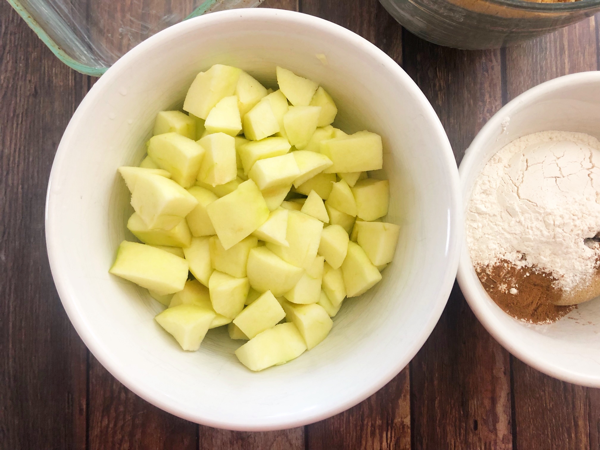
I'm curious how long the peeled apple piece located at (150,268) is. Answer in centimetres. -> ~3.4 cm
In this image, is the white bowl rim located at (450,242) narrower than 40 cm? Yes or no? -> yes
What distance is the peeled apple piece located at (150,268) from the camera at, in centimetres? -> ~25.4 cm
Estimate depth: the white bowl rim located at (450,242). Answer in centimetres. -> ~24.1 cm
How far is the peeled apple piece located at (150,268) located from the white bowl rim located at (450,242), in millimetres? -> ~136 mm
